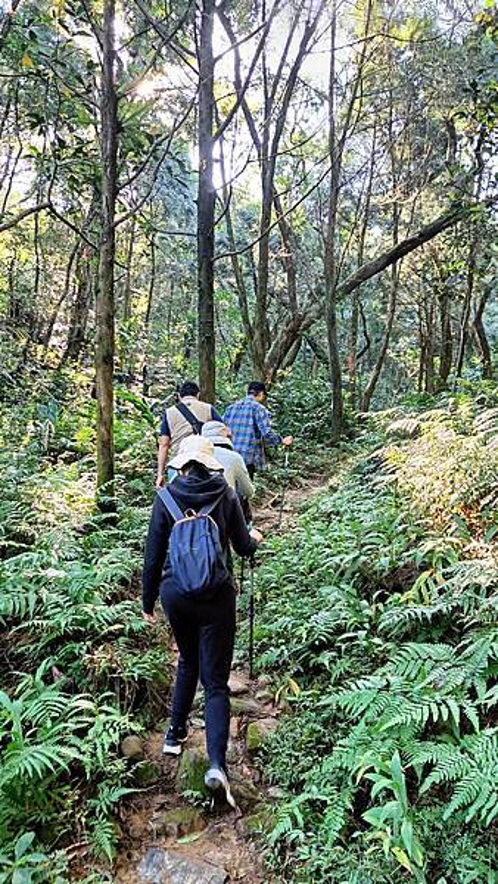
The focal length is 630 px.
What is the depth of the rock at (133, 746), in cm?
407.0
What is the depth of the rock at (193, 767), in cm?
390.4
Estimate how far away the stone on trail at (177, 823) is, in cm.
364.7
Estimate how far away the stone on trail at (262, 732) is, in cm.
435.9
